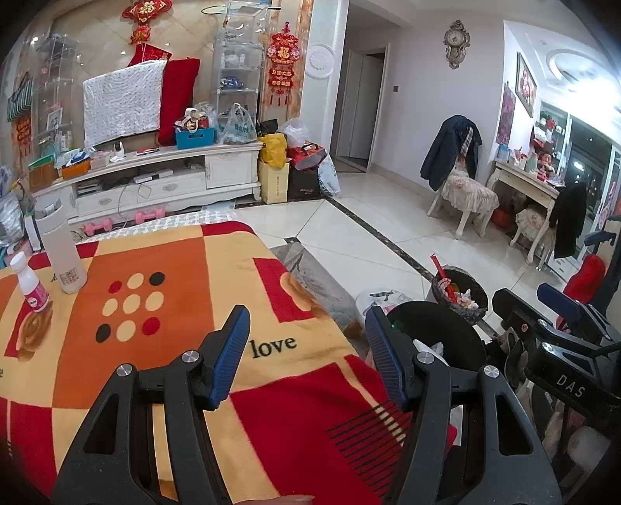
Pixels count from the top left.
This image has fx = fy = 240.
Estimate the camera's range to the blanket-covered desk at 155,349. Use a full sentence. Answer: The camera is separated from the blanket-covered desk at 155,349 by 0.23m.
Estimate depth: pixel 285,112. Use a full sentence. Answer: From where the picture was taken, pixel 285,112 is about 1.84m away.
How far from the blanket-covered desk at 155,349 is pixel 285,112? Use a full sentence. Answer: A straight line from pixel 285,112 to the blanket-covered desk at 155,349 would be 2.11m long.
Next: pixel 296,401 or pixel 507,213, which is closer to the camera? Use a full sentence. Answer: Between pixel 296,401 and pixel 507,213, the lens is nearest to pixel 296,401.
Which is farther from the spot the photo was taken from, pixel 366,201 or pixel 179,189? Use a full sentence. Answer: Seen from the camera, of pixel 366,201 and pixel 179,189 the further one is pixel 366,201.
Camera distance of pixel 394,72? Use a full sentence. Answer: From the viewpoint of this photo, pixel 394,72 is 2.41m away.
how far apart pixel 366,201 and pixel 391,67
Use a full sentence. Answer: The direct distance between pixel 366,201 and pixel 391,67 works out to 2.17m.
